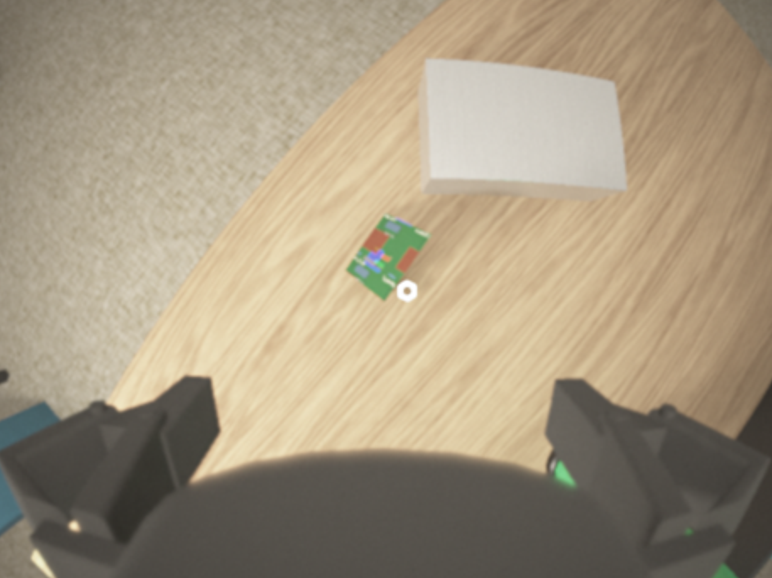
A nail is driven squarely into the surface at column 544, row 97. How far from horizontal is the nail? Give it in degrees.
90
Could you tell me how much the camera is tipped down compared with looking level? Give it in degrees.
87
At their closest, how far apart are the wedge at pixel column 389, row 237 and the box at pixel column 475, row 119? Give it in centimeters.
4.3
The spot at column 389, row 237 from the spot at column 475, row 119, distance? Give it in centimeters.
15.6
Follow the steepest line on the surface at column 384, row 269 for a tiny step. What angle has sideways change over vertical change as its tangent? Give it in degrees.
37
